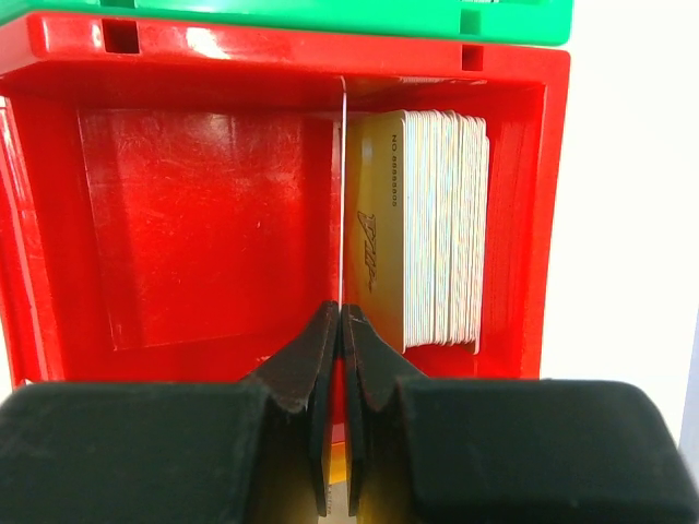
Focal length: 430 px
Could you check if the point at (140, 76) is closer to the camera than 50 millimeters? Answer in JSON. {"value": false}
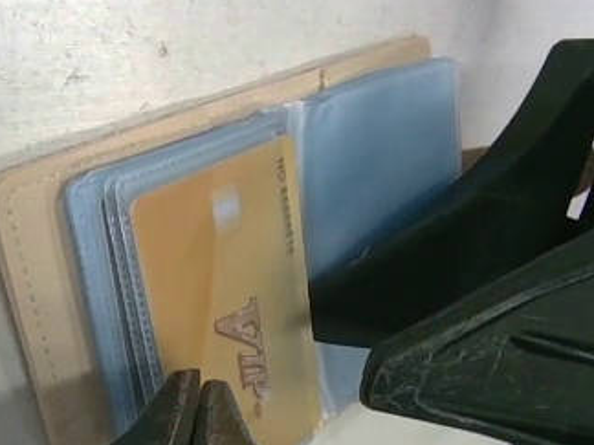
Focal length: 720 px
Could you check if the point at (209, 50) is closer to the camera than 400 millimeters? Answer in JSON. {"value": true}
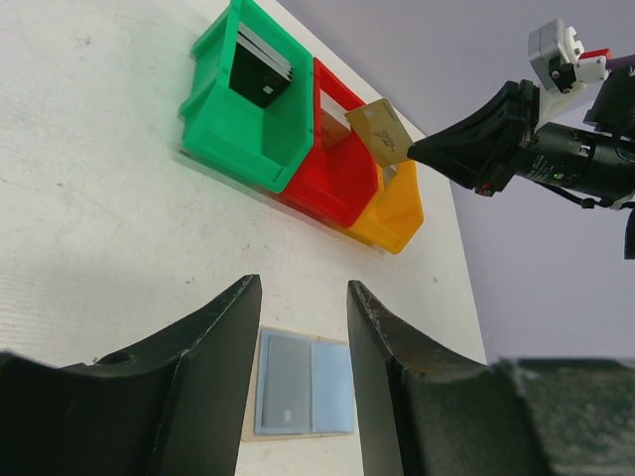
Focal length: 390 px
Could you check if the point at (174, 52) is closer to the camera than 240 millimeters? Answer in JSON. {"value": false}
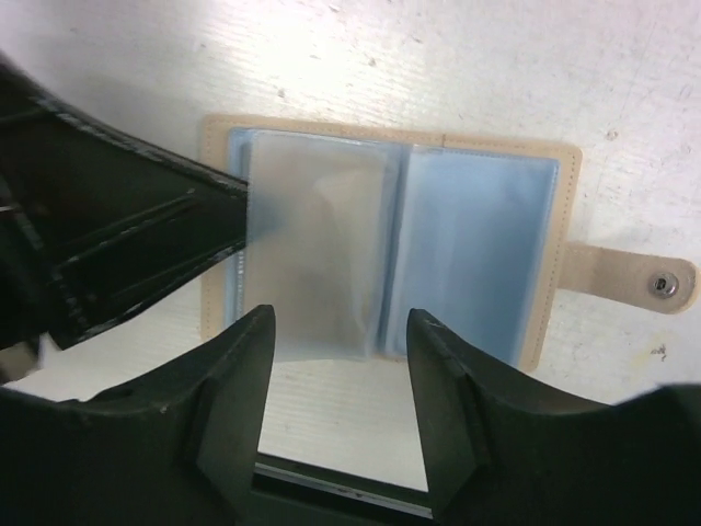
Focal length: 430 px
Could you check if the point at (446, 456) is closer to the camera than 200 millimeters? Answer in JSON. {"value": true}
